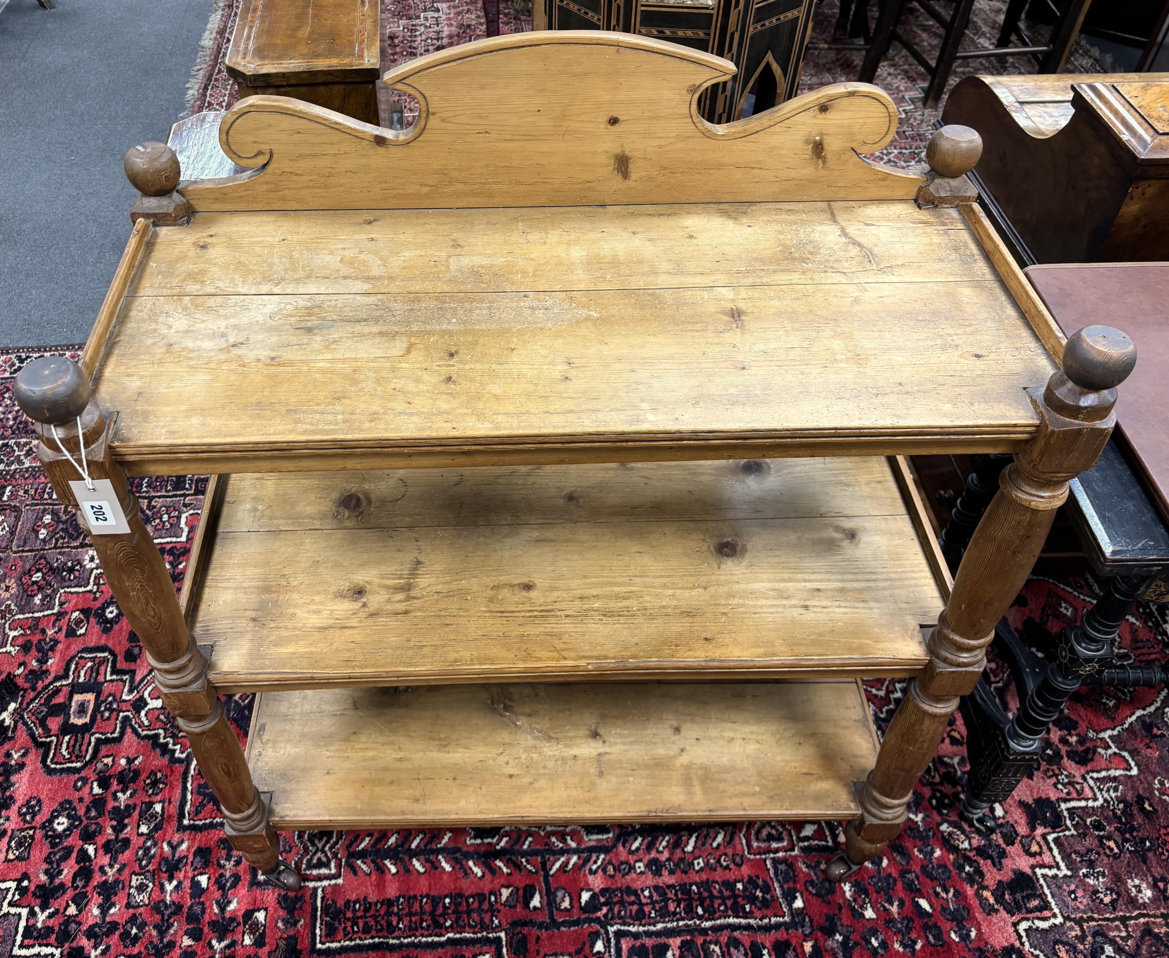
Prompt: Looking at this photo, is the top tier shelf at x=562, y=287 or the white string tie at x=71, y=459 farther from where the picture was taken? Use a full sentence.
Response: When the top tier shelf at x=562, y=287 and the white string tie at x=71, y=459 are compared by camera distance, the farther is the top tier shelf.

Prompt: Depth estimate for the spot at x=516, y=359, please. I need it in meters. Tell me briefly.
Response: The spot at x=516, y=359 sits 1.36 m from the camera.

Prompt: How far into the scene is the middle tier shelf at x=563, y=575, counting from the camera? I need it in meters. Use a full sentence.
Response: The range from the camera to the middle tier shelf at x=563, y=575 is 1.59 m.

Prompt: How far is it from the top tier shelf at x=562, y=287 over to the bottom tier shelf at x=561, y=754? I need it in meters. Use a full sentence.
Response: The vector from the top tier shelf at x=562, y=287 to the bottom tier shelf at x=561, y=754 has a length of 0.68 m.

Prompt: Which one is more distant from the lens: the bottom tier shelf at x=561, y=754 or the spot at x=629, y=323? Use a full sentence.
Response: Of the two, the bottom tier shelf at x=561, y=754 and the spot at x=629, y=323, the farther is the bottom tier shelf at x=561, y=754.

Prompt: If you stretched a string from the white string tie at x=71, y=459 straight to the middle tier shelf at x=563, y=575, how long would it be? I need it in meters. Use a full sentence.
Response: Taking depth into account, the white string tie at x=71, y=459 and the middle tier shelf at x=563, y=575 are 0.60 m apart.

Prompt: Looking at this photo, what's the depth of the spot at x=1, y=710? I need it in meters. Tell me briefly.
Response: The depth at the spot at x=1, y=710 is 1.95 m.

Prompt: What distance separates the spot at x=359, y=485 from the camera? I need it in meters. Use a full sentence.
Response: The estimated depth of the spot at x=359, y=485 from the camera is 1.70 m.

